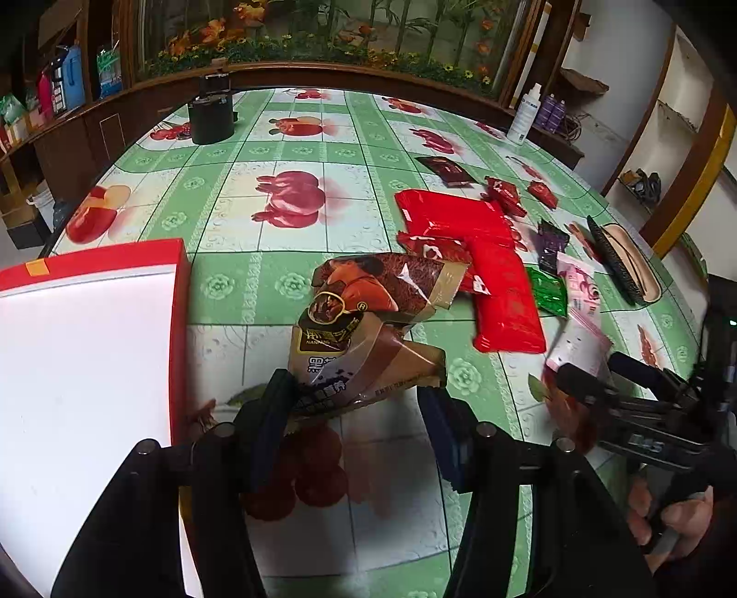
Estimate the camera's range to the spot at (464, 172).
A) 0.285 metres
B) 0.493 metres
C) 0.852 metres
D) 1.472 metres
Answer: A) 0.285 metres
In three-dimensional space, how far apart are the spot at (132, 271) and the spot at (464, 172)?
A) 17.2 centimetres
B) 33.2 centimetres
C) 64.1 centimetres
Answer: B) 33.2 centimetres
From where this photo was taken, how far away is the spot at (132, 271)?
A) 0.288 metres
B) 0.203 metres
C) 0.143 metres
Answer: C) 0.143 metres
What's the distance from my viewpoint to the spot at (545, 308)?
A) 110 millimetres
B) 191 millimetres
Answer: B) 191 millimetres
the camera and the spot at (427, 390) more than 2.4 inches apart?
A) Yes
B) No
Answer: A) Yes
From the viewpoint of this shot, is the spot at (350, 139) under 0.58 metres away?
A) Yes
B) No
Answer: A) Yes
